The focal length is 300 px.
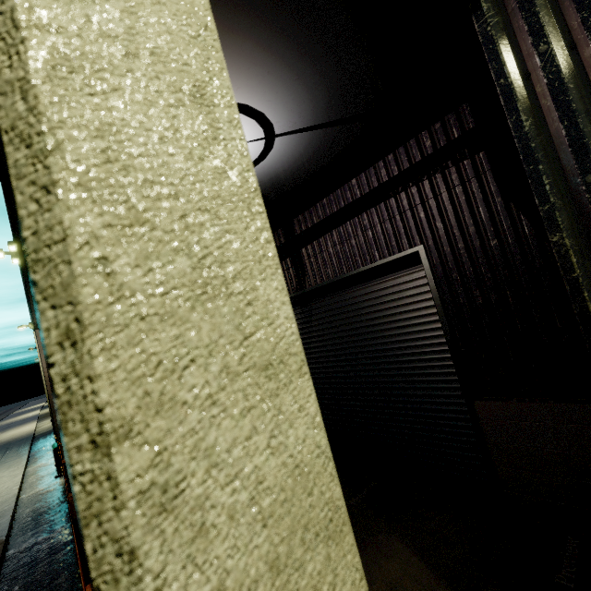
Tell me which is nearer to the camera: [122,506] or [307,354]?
[122,506]

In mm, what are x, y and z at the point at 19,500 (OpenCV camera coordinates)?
(-9321, 6916, 9992)

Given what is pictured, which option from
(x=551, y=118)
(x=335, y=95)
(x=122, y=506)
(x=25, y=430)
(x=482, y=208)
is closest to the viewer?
(x=122, y=506)

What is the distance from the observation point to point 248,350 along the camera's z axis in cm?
31

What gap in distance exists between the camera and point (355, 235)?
471 cm

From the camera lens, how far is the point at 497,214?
330cm

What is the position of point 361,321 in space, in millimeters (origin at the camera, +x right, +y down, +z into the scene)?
(1169, 466, 5230)

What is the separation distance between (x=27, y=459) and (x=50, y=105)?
862 inches

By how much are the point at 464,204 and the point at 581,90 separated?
2.31m

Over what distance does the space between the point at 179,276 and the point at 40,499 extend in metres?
14.0

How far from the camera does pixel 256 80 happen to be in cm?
229

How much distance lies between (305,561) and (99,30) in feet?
1.85

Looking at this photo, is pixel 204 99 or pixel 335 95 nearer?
pixel 204 99

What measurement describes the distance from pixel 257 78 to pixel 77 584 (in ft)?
26.3

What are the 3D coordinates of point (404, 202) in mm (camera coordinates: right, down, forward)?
(1490, -1275, 4059)

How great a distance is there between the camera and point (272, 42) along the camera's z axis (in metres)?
2.01

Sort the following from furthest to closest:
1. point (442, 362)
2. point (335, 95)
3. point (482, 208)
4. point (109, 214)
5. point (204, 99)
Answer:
point (442, 362), point (482, 208), point (335, 95), point (204, 99), point (109, 214)

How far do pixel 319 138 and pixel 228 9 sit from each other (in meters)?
1.67

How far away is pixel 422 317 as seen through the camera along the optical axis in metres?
4.40

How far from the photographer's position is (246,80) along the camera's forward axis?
2.27 meters

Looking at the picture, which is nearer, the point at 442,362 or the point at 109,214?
the point at 109,214

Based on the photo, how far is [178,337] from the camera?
27 centimetres

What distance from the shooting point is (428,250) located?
391cm
